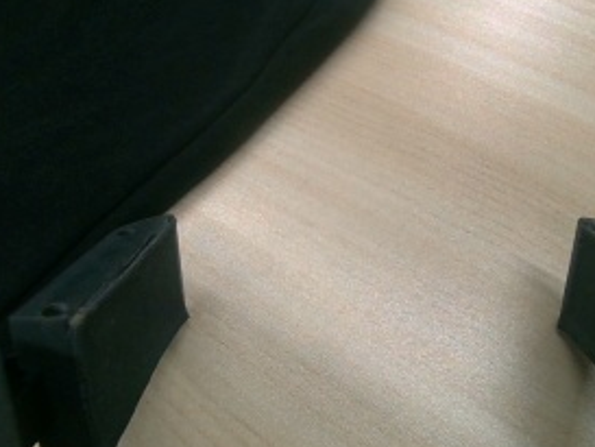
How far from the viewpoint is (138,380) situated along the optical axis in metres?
0.079

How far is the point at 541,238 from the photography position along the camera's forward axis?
0.116m

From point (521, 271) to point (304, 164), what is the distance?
63 mm

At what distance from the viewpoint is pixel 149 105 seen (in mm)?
137

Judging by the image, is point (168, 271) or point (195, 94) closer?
point (168, 271)

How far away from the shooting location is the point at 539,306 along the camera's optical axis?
0.112 meters

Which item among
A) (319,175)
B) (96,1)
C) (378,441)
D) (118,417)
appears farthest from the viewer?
(96,1)

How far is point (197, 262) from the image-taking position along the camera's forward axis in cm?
12.2

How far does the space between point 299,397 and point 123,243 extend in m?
0.054

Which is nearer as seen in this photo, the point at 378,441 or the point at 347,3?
the point at 378,441

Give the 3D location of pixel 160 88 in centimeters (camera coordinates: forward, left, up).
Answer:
(13.9, 4.0, 3.9)

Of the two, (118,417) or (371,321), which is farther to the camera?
(371,321)

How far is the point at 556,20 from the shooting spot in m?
0.145

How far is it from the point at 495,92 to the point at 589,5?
0.052 meters

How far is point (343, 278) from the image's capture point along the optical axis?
0.380ft

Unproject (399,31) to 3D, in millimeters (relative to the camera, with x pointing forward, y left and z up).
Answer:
(147, -33, 61)

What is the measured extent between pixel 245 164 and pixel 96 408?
8.0 centimetres

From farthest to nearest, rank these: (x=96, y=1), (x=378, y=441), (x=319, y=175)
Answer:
(x=96, y=1)
(x=319, y=175)
(x=378, y=441)

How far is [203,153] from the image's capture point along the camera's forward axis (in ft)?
0.446

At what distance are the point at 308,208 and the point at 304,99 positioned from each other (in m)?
0.038

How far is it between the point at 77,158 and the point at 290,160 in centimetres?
5.8

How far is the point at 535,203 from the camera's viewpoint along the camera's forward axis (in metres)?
0.120

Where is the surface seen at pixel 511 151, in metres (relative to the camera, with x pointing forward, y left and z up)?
(0.127, -0.059, 0.020)
